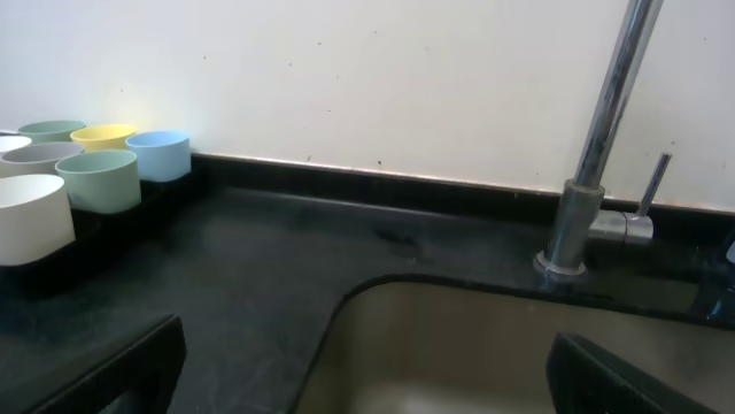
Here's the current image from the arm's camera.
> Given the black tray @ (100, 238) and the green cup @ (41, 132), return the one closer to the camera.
the black tray
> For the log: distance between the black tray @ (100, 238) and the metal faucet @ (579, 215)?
18.8 inches
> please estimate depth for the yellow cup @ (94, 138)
20.6 inches
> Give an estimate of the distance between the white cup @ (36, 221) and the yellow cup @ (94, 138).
9.3 inches
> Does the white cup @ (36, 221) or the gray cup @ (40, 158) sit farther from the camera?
the gray cup
